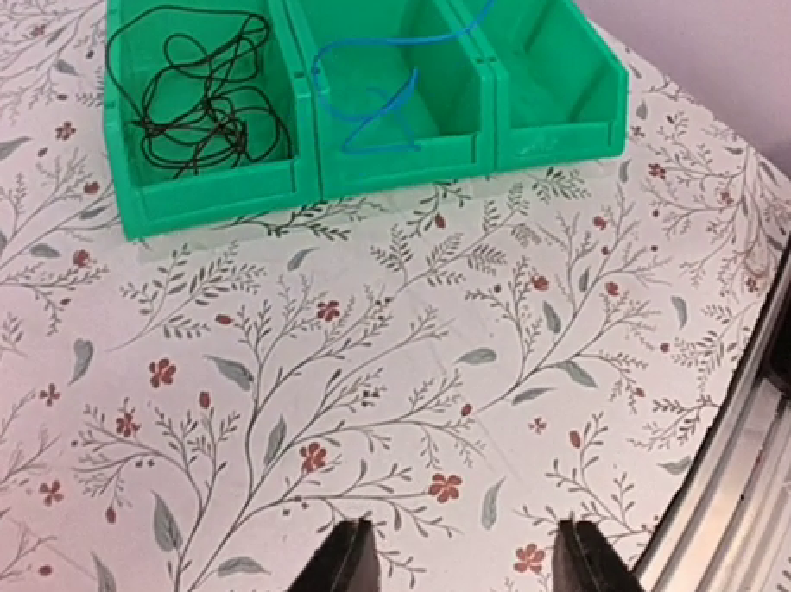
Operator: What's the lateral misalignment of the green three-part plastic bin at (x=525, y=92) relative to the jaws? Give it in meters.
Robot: right 0.051
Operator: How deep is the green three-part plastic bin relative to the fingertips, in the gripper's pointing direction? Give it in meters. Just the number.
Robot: 0.445
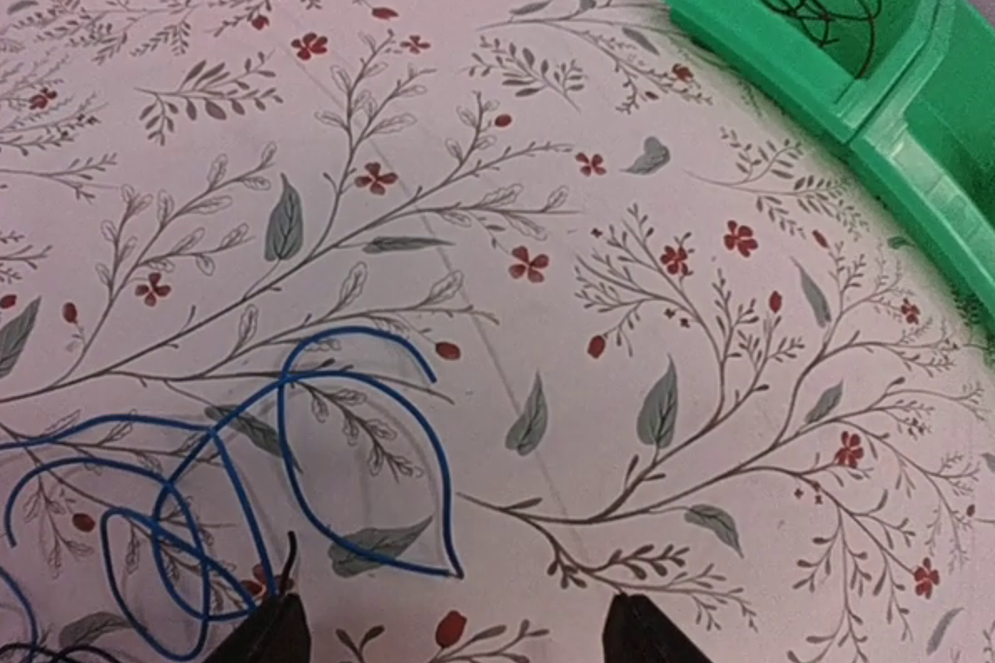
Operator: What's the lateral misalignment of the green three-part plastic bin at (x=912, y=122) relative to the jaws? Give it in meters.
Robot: right 0.221
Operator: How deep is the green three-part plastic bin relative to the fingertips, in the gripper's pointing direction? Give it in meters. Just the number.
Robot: 0.165
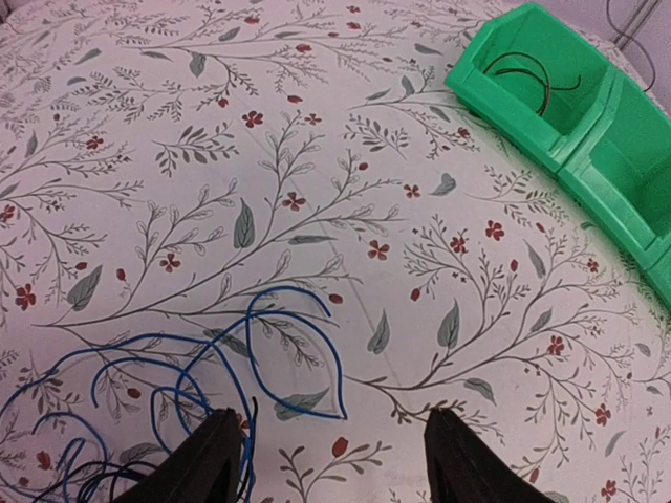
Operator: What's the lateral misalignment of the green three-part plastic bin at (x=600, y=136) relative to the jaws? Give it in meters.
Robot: right 0.209
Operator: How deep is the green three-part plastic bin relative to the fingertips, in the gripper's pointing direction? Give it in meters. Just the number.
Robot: 0.171
